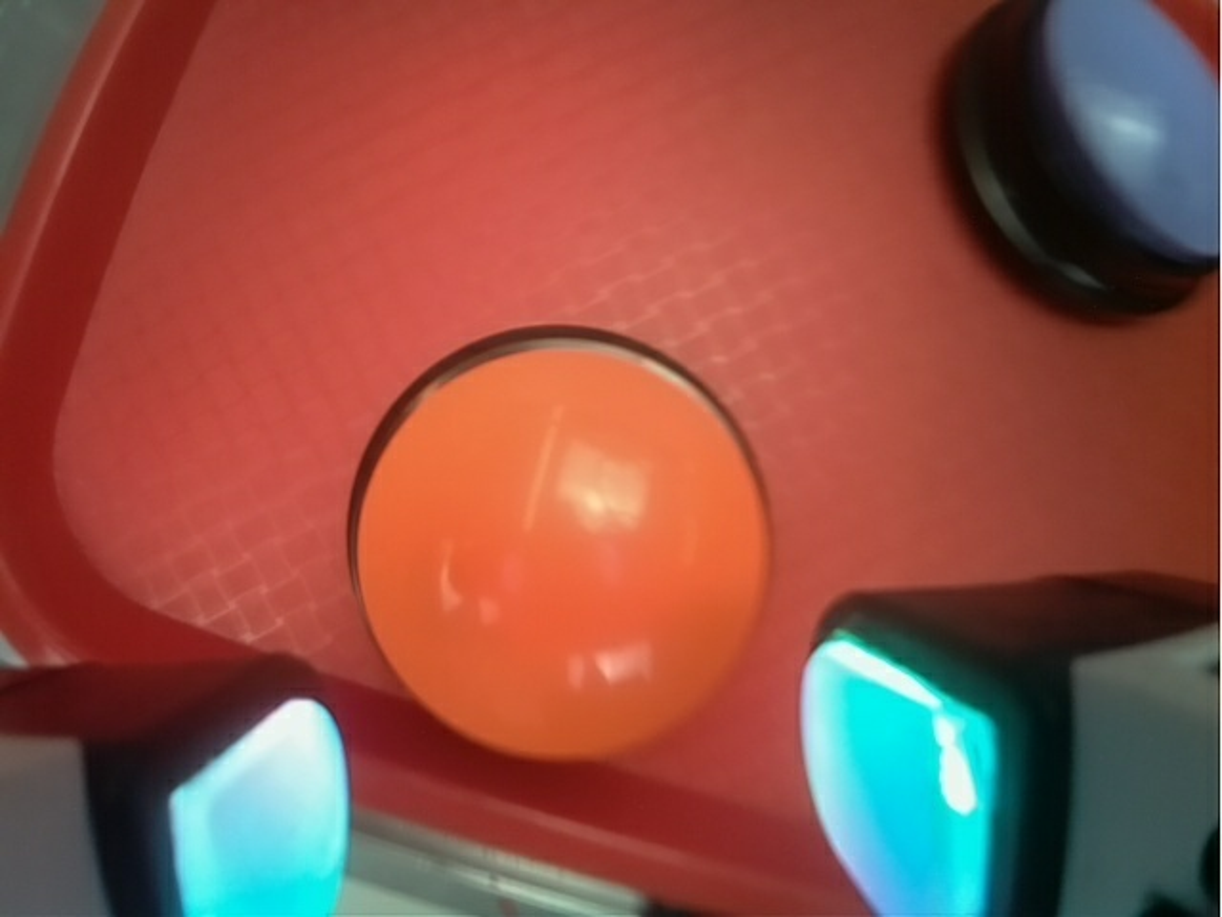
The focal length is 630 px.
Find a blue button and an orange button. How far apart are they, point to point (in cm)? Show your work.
Blue button: pixel (1117, 136), depth ≈ 11.9 cm
Orange button: pixel (564, 545), depth ≈ 10.2 cm
Difference in the image plane ≈ 14.2 cm
Depth difference = 11.9 - 10.2 = 1.7 cm
Straight-line distance = √(difference in the image plane² + depth difference²) = √(14.2² + 1.7²) = 14.3 cm
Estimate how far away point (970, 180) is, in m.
0.15
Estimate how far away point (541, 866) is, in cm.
12.9
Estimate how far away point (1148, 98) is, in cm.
12.0
